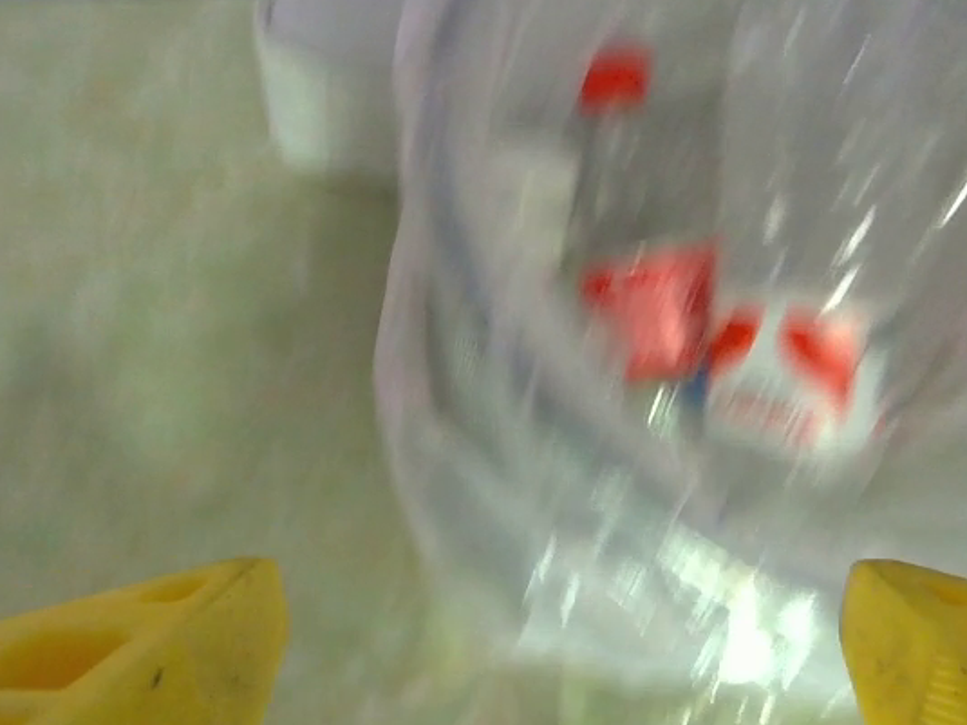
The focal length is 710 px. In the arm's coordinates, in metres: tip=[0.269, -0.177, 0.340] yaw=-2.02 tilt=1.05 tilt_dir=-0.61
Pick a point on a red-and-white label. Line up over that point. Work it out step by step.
Red-and-white label: at (651, 299)
Spot straight below the gripper: (395, 681)
Offset right in the picture ≈ 0.072 m
Offset up in the picture ≈ 0.128 m
Picture right, in the arm's axes = (cos(yaw), sin(yaw)) = (cos(-2.02), sin(-2.02)) = (-0.434, -0.901)
Picture up, in the arm's axes = (-sin(yaw), cos(yaw)) = (0.901, -0.434)
Move = offset right × picture right + offset up × picture up = 0.072 × (-0.434, -0.901) + 0.128 × (0.901, -0.434) = (0.084, -0.120) m
Target = tip + move = (0.269, -0.177) + (0.084, -0.120) = (0.353, -0.297) m
Distance to move = √(0.084² + (-0.120)²) = 0.146 m
Lined up before moving (within 0.02 m)? 0.146 ≥ 0.02, so no
